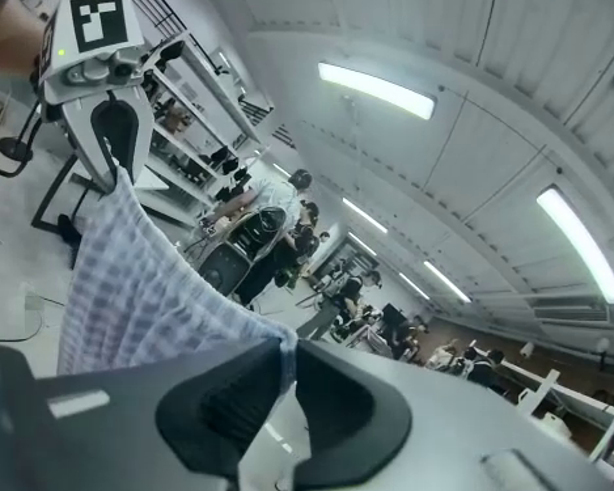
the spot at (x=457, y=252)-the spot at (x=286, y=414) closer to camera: The spot at (x=286, y=414)
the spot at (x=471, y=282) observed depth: 3.39m
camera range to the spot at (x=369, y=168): 3.06m
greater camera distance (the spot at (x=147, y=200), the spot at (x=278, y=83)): The spot at (x=278, y=83)
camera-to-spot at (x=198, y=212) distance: 3.25m
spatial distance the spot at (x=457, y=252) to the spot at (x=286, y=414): 3.63m
